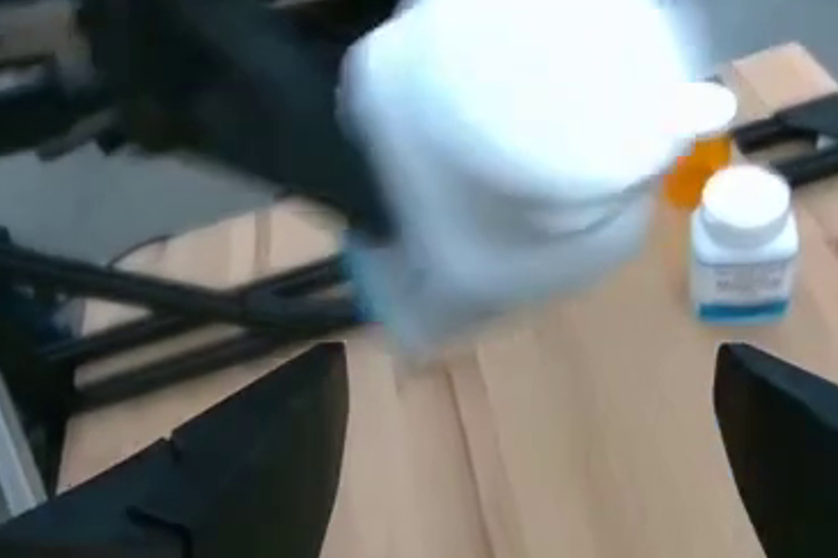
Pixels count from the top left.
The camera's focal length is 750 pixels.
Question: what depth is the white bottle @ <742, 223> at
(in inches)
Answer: 13.6 in

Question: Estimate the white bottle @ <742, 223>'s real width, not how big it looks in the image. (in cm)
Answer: 4.9 cm

